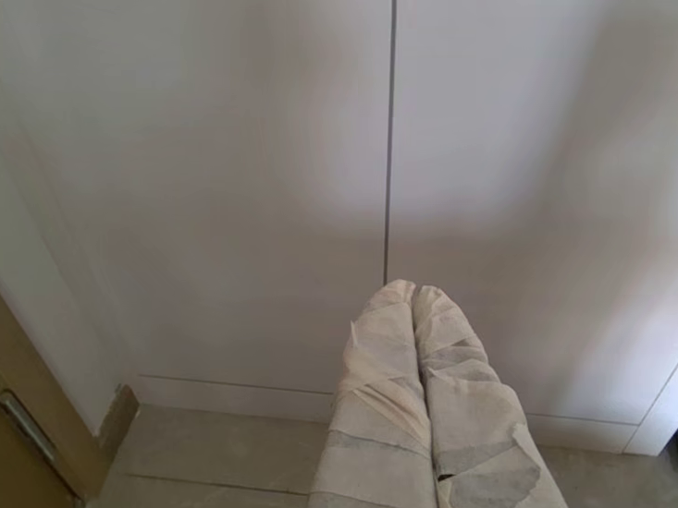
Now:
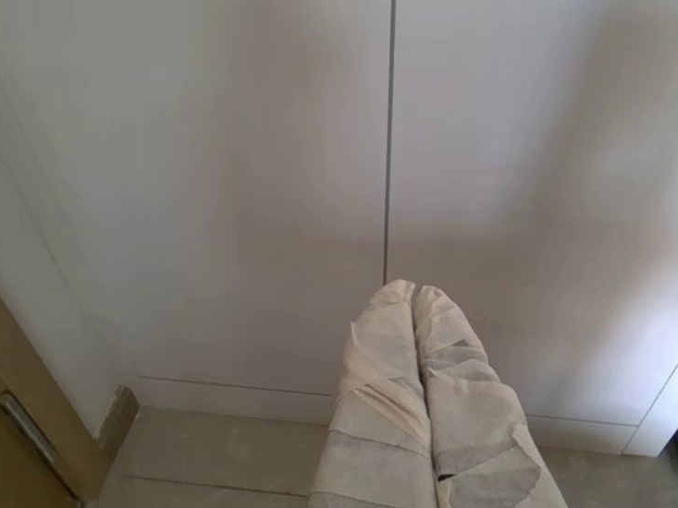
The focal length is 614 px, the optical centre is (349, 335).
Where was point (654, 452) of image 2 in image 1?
[655, 451]
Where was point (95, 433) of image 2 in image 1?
[95, 431]
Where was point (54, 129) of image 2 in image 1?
[54, 128]
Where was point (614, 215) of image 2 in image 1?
[615, 215]
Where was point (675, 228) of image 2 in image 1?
[676, 228]
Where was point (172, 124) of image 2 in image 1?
[172, 123]
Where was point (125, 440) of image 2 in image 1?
[125, 438]
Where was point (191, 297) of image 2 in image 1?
[191, 296]
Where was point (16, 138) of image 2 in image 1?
[16, 137]
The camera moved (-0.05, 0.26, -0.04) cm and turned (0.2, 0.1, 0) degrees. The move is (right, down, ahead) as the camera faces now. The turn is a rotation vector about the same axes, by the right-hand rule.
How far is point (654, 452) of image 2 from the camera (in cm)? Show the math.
In image 1: (655, 451)
Lens distortion: small
Without the rotation = (655, 451) rotated by (-0.2, -0.1, 0) degrees = (654, 453)
Parallax in y = 453 - 452 = 1 px, too small to triangulate
Depth ≈ 111.7 cm
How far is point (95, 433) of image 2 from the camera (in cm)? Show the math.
In image 1: (95, 431)
Lens distortion: small
Without the rotation = (95, 431) rotated by (-0.2, -0.1, 0) degrees = (94, 433)
Parallax in x = 94 - 95 = -1 px, too small to triangulate
Depth ≈ 106.8 cm
